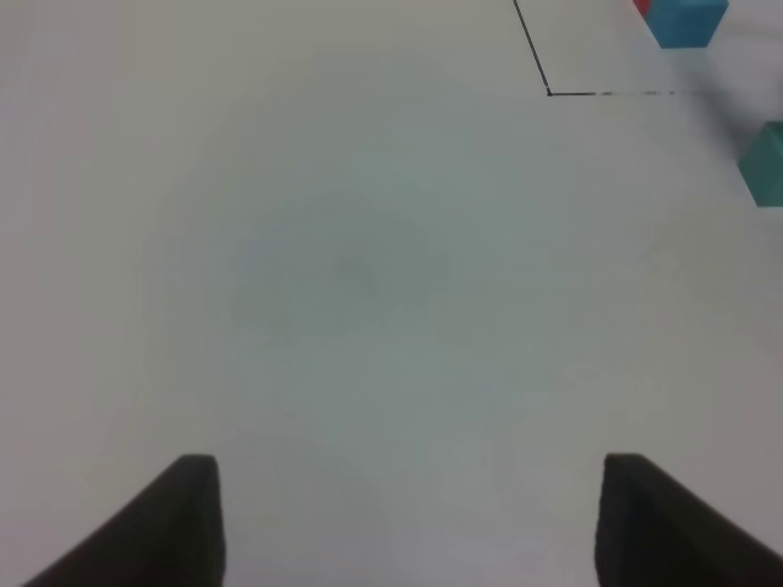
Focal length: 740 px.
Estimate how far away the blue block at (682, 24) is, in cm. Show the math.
Real size ≈ 5.1 cm
Endpoints: (649, 24), (718, 24)
Size in pixels = 718 - 649 = 69 px
Distance = focal length · real size / size in pixels = 740 · 5.1 / 69 = 54.7 cm
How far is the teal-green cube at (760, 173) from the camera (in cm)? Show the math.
Real size ≈ 4.9 cm
Endpoints: (760, 130), (760, 206)
Size in pixels = 206 - 130 = 76 px
Distance = focal length · real size / size in pixels = 740 · 4.9 / 76 = 47.7 cm
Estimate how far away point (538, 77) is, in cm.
55.1
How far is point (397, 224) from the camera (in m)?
0.457
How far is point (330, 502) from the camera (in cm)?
35.3
